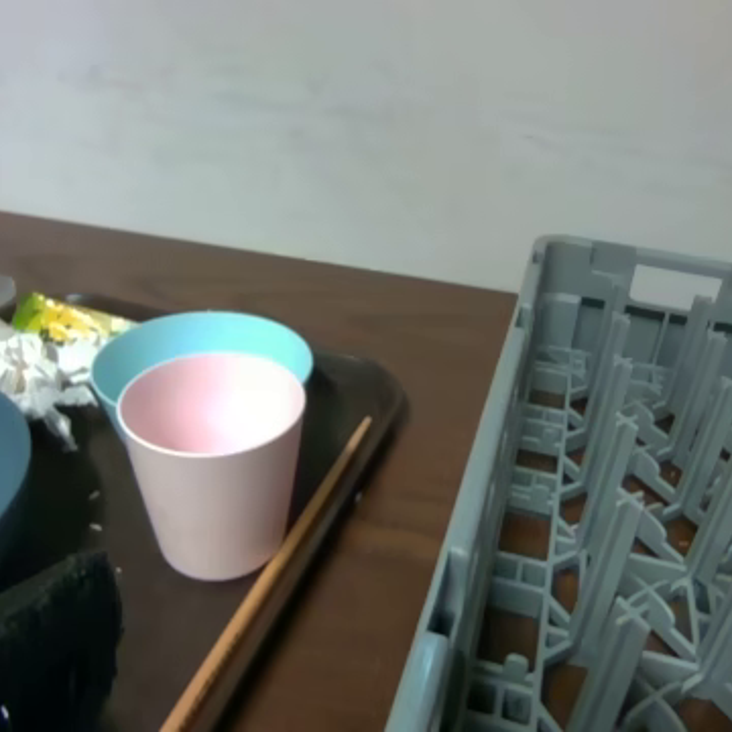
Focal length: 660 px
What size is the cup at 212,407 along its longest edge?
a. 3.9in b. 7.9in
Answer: a. 3.9in
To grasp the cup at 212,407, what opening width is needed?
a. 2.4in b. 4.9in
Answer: a. 2.4in
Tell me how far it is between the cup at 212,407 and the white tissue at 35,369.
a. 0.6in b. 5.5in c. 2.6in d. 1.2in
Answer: b. 5.5in
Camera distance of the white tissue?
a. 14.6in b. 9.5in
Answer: a. 14.6in
